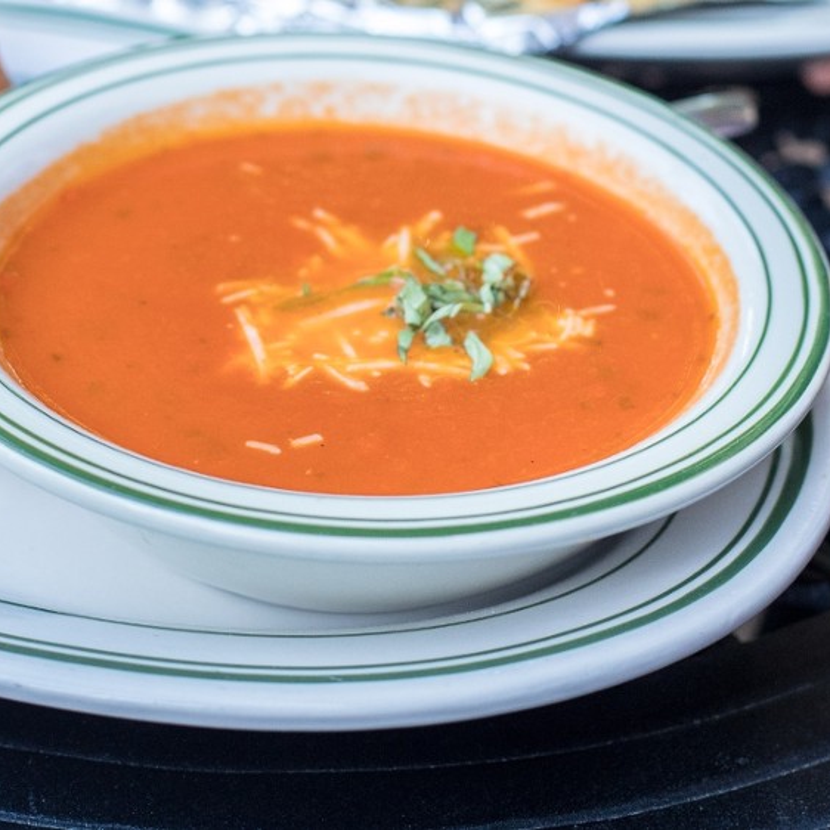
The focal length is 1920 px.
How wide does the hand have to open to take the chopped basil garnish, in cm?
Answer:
approximately 3.0 centimeters
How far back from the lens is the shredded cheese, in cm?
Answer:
approximately 41.4 centimeters
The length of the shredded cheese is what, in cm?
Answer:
approximately 8.4 centimeters
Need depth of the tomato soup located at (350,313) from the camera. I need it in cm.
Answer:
approximately 41.4 centimeters
